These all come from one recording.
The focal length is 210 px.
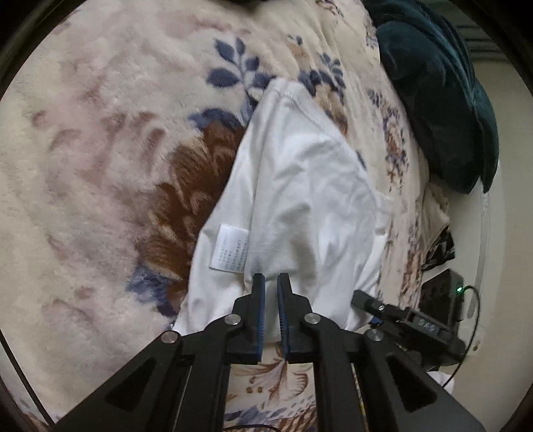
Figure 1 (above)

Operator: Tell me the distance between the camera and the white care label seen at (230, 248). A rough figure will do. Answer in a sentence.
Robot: Its depth is about 118 mm.
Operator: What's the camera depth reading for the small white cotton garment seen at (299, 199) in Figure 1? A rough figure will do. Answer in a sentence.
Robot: It's about 126 mm away.
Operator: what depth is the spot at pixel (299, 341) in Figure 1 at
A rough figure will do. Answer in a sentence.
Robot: The camera is 68 mm from the spot at pixel (299, 341) in Figure 1.
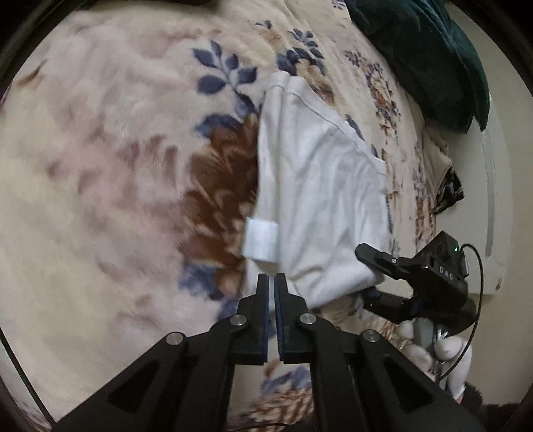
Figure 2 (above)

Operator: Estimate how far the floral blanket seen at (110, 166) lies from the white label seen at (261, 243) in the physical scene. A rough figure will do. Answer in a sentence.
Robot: That's roughly 122 mm.
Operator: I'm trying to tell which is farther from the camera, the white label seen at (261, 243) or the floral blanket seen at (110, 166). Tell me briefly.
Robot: The white label.
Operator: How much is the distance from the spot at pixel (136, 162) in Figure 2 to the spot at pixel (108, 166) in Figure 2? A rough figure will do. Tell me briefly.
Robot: Around 20 mm, point to point.
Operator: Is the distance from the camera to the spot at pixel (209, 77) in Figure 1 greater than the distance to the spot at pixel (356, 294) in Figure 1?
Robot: no
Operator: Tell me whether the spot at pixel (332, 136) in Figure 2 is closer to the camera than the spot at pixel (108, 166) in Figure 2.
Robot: no
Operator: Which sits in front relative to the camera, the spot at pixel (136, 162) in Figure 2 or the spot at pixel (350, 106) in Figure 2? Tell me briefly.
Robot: Looks like the spot at pixel (136, 162) in Figure 2.
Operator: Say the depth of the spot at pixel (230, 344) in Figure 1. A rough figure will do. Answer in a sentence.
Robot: I'd estimate 67 mm.
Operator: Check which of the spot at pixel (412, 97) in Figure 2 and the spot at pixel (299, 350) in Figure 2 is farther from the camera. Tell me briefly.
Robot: The spot at pixel (412, 97) in Figure 2, by depth.
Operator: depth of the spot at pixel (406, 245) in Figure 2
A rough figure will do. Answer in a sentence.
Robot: It's about 428 mm away.
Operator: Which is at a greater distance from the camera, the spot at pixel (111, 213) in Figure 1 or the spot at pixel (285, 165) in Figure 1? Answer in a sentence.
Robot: I think the spot at pixel (285, 165) in Figure 1.
